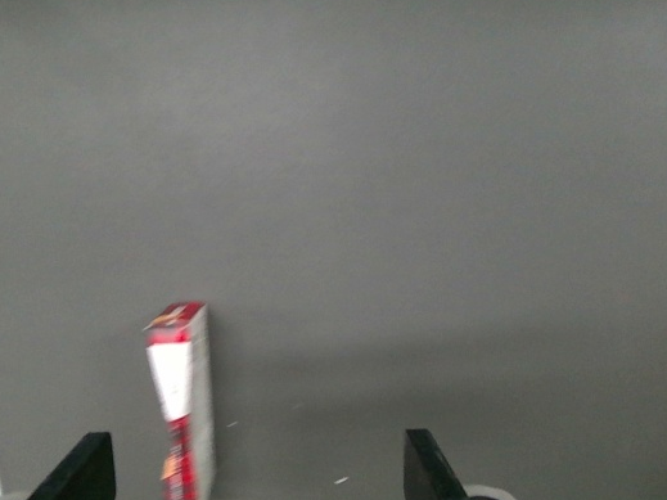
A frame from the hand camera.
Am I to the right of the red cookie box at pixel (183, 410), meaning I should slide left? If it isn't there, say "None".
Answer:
yes
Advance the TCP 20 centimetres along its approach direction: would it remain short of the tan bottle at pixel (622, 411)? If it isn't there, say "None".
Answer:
None
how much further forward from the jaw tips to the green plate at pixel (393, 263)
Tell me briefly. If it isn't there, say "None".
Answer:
None
